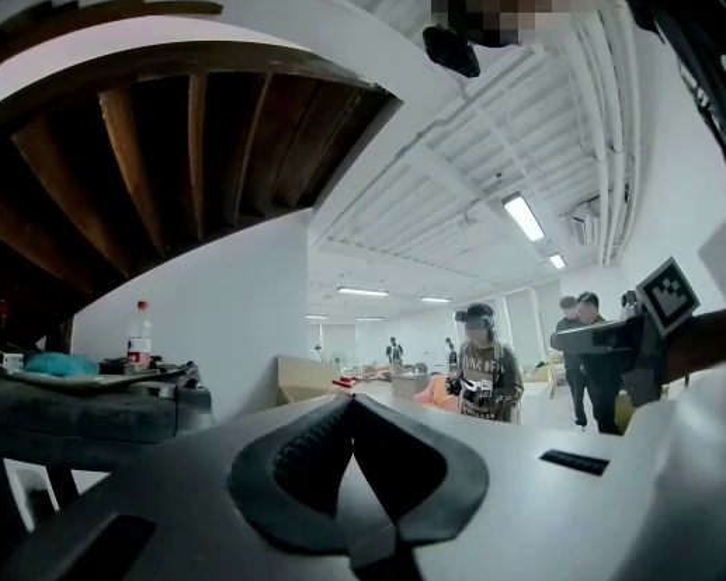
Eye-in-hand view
**Question:** What's the z-distance of the spot at pixel (202, 268) from the camera? In meters, please. Tell me briefly.
**Answer:** Roughly 1.27 meters from the viewpoint.

**Question:** How far off is the spot at pixel (201, 261) from whoever took this picture? In meters, please. Tell me briefly.
**Answer:** About 1.26 meters from the camera.

**Question:** Depth to the spot at pixel (297, 326), please. In meters, please. Tell me briefly.
**Answer:** Around 1.67 meters.

**Question:** I'm trying to tell which is farther from the camera, the spot at pixel (236, 204) or the spot at pixel (532, 411). Answer in a sentence.
**Answer:** The spot at pixel (532, 411) lies farther out.

**Question:** How far into the scene is the spot at pixel (329, 169), counting from the camera? In meters, please. Tell me briefly.
**Answer:** 1.54 meters from the camera.

**Question:** Report the depth value at the spot at pixel (278, 390). In meters, please. Tell me briefly.
**Answer:** Estimated at 1.30 meters.

**Question:** how far between the spot at pixel (297, 326) and the spot at pixel (202, 268)
In meters, please. Answer in a sentence.
**Answer:** I'd say 0.85 meters.

